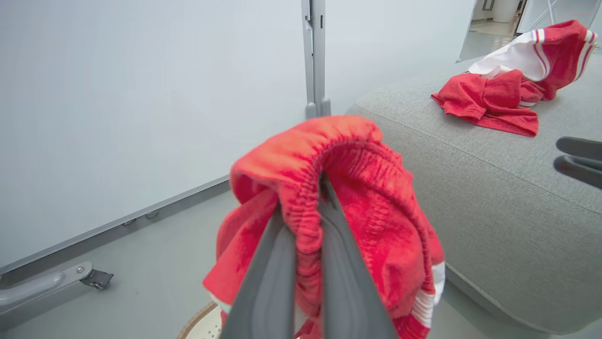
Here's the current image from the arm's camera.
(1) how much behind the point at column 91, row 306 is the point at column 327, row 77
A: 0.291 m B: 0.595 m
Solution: A
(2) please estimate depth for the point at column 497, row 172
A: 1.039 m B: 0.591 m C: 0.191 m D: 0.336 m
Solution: D
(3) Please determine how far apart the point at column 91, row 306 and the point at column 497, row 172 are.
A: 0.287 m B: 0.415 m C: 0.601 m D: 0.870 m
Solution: D
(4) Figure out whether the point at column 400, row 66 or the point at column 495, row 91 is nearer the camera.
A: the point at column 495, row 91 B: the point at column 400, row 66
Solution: A
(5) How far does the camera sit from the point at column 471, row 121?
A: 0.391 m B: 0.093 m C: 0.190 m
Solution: A
